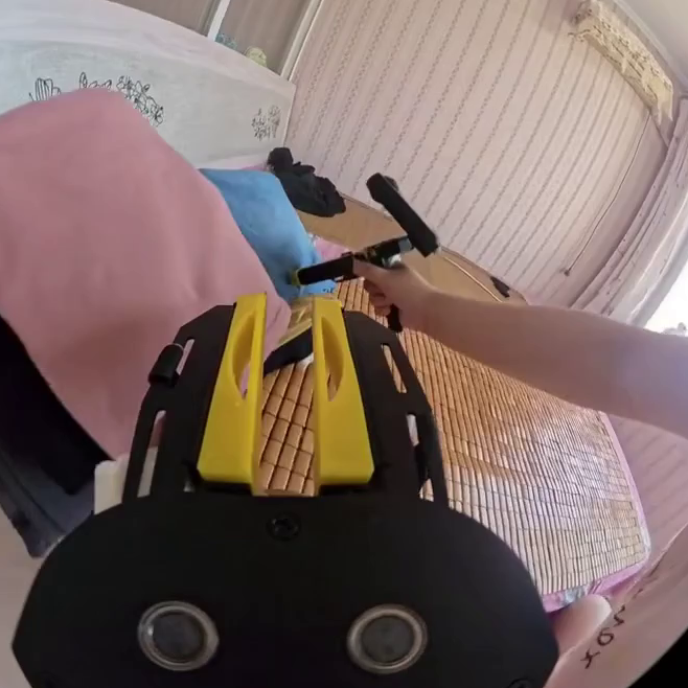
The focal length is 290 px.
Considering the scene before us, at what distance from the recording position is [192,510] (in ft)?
0.16

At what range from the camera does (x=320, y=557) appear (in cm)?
4.7

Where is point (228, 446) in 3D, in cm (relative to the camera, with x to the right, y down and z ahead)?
(-2.7, 2.6, 6.7)

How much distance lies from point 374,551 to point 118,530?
4.9 centimetres

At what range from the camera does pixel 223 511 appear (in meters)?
0.05

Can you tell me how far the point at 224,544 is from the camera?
1.81 inches

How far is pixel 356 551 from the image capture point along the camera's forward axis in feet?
0.16

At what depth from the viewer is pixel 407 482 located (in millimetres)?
67

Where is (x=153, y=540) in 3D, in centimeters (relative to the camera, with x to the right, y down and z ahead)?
(-3.4, 3.9, 4.2)

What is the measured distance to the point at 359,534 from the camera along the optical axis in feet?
0.17

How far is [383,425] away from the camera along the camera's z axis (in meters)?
0.08

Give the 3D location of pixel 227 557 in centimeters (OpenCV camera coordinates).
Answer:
(-1.9, 4.0, 4.4)

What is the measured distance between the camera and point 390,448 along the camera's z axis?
7.4cm

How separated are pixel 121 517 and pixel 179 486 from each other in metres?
0.01
